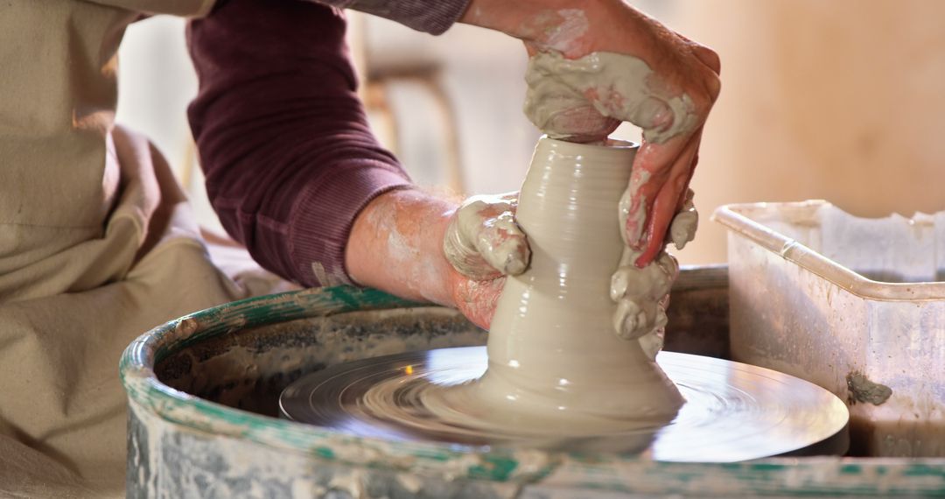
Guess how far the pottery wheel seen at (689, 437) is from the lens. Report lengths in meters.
0.870 meters
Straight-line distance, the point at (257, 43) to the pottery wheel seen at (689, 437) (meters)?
0.514 meters
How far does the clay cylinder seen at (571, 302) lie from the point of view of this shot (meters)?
0.918 meters
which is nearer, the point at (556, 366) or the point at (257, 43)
the point at (556, 366)
